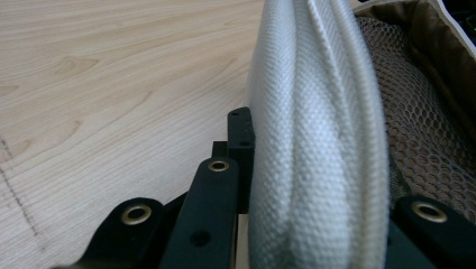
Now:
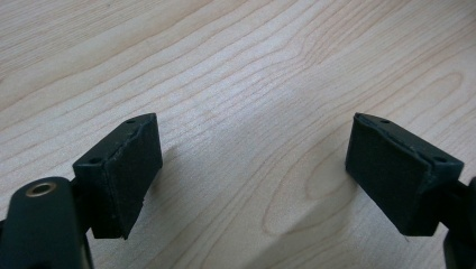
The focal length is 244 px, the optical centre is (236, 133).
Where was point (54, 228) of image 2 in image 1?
on the gripper
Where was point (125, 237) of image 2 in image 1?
on the gripper
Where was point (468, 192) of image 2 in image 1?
on the gripper
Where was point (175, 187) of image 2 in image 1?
out of view
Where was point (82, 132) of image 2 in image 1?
out of view
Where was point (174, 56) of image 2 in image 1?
out of view
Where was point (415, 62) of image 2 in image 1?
out of view
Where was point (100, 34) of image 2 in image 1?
out of view
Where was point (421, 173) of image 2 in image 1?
on the gripper
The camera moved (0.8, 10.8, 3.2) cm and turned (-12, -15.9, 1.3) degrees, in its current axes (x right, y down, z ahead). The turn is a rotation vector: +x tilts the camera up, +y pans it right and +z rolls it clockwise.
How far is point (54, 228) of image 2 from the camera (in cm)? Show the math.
Match in image 1: it moves with the camera, so can't triangulate
Estimated depth ≈ 5.0 cm
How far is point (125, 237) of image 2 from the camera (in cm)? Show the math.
Match in image 1: it moves with the camera, so can't triangulate
Estimated depth ≈ 6.8 cm
